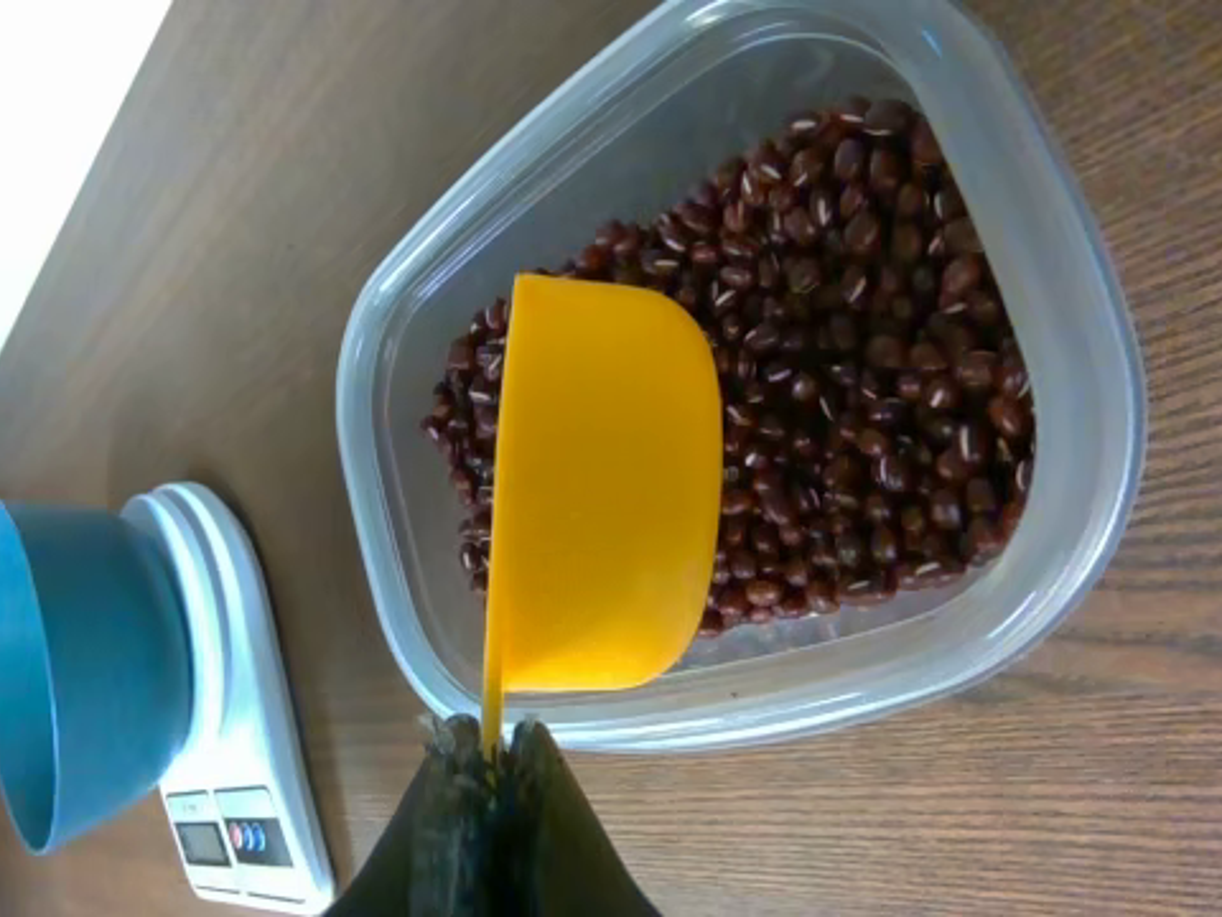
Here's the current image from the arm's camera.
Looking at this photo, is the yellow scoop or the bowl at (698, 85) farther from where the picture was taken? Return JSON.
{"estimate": "bowl"}
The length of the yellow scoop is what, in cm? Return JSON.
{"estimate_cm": 5.6}
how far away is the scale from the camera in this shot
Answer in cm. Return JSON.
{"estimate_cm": 40.1}
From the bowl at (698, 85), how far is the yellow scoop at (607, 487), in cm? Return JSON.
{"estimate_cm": 8.2}
